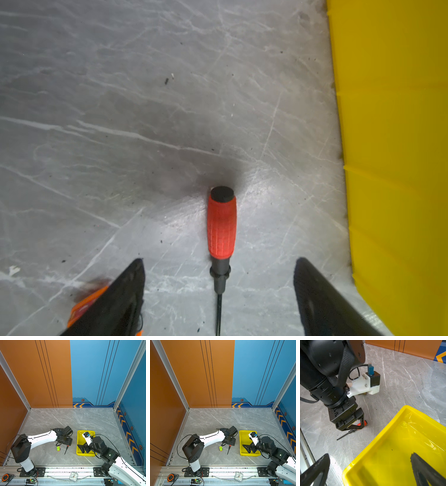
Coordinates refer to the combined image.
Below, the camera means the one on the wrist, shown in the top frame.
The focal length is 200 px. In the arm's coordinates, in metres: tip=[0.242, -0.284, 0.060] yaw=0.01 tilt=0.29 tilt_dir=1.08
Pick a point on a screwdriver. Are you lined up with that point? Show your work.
Screwdriver: at (221, 225)
Going straight down, the gripper lands at: (214, 233)
Error right in the picture ≈ 0.004 m
Error up in the picture ≈ 0.006 m
Picture right, in the arm's axes = (cos(yaw), sin(yaw)) = (cos(0.01), sin(0.01)) = (1.000, 0.010)
Picture up, in the arm's axes = (-sin(yaw), cos(yaw)) = (-0.010, 1.000)
Move = error right × picture right + error up × picture up = 0.004 × (1.000, 0.010) + 0.006 × (-0.010, 1.000) = (0.004, 0.006) m
New position = tip + move = (0.242, -0.284) + (0.004, 0.006) = (0.246, -0.278) m
Distance to move = √(0.004² + 0.006²) = 0.007 m
Lined up (within 0.02 m)? 0.007 < 0.02, so yes
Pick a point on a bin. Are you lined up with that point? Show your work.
Bin: at (406, 136)
Going straight down, the gripper lands at: (214, 233)
Error right in the picture ≈ 0.090 m
Error up in the picture ≈ 0.058 m
Picture right, in the arm's axes = (cos(yaw), sin(yaw)) = (cos(0.01), sin(0.01)) = (1.000, 0.010)
Picture up, in the arm's axes = (-sin(yaw), cos(yaw)) = (-0.010, 1.000)
Move = error right × picture right + error up × picture up = 0.090 × (1.000, 0.010) + 0.058 × (-0.010, 1.000) = (0.089, 0.059) m
New position = tip + move = (0.242, -0.284) + (0.089, 0.059) = (0.331, -0.225) m
Distance to move = √(0.089² + 0.059²) = 0.107 m
Lined up (within 0.02 m)? 0.107 ≥ 0.02, so no
